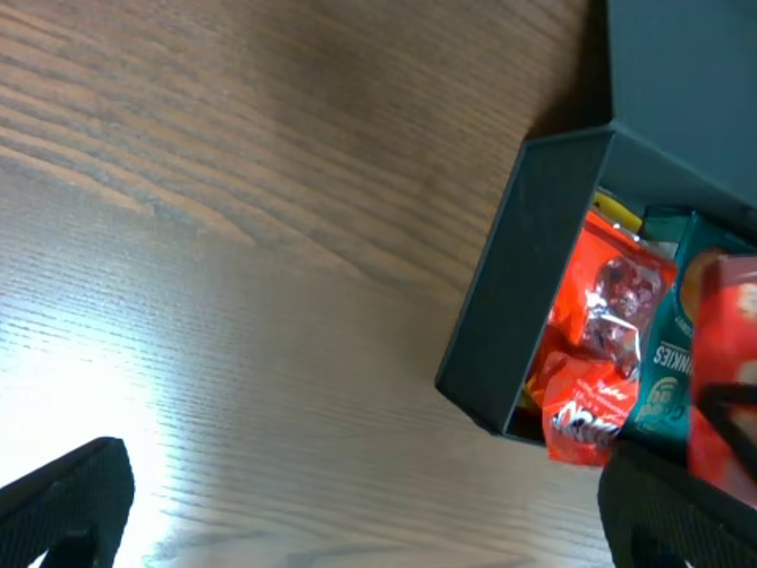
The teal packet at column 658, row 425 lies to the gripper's right.
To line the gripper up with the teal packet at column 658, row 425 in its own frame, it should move 20.8cm right and 17.3cm down.
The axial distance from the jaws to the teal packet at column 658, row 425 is 20.7cm.
